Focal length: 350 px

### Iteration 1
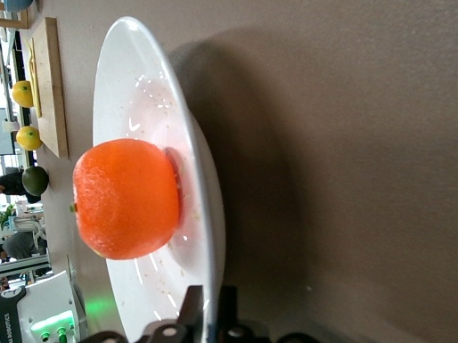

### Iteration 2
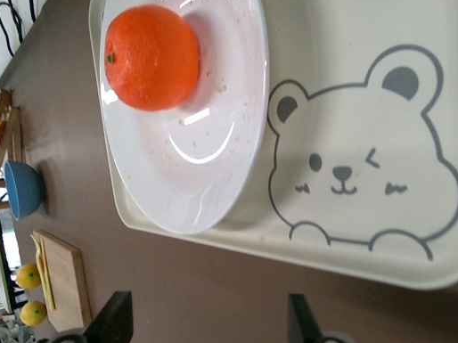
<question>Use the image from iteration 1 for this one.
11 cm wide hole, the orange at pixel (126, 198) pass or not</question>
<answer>yes</answer>
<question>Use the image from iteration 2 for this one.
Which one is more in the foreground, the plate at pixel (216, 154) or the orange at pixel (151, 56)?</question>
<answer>It's the orange.</answer>
